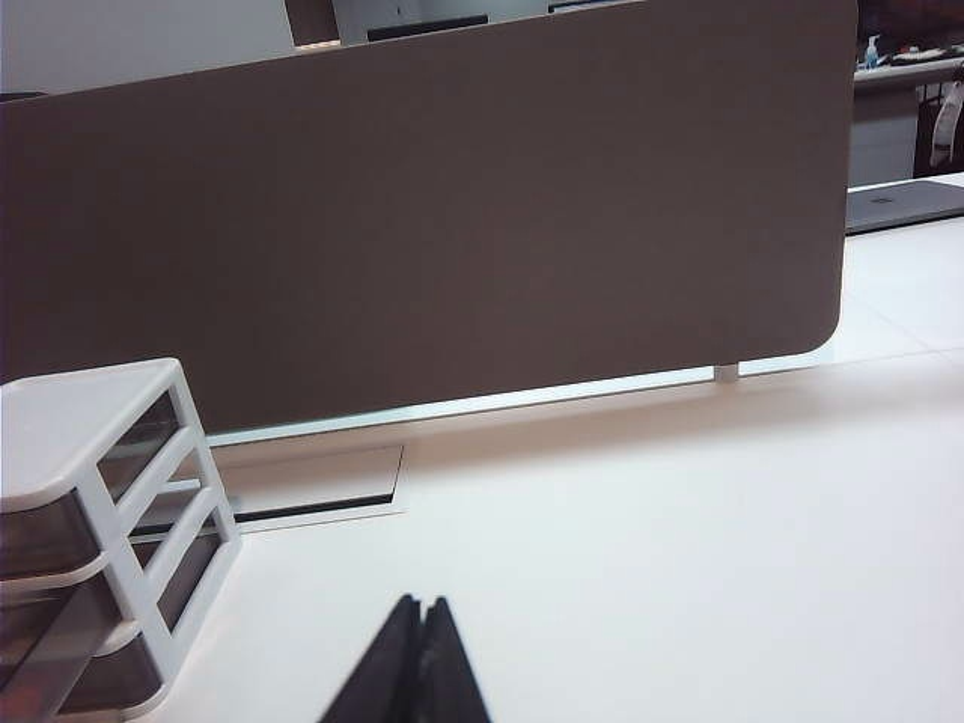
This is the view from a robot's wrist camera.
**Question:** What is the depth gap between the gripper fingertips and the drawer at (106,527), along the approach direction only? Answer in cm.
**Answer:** 20.6 centimetres

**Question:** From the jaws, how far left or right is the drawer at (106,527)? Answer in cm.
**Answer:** 20.6 centimetres left

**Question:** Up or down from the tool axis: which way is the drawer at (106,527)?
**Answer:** down

